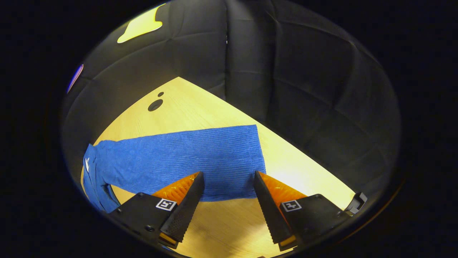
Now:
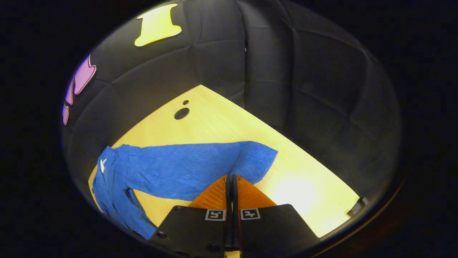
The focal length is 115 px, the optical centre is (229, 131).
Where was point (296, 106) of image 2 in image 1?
[278, 97]
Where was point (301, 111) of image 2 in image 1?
[283, 102]
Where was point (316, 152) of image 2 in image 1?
[301, 143]
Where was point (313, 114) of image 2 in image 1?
[296, 105]
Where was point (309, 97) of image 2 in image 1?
[291, 88]
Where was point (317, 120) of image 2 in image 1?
[300, 111]
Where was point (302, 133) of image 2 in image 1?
[285, 125]
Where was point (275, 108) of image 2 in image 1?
[257, 99]
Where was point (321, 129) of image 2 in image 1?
[305, 120]
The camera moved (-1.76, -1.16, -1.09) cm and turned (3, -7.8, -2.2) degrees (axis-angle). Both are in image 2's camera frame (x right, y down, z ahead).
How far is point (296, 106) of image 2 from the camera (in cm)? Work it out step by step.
In image 1: (278, 97)
Lens distortion: too large to triangulate
Depth ~ 46.3 cm
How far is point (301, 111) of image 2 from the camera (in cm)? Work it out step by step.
In image 1: (283, 102)
Lens distortion: too large to triangulate
Depth ~ 45.7 cm
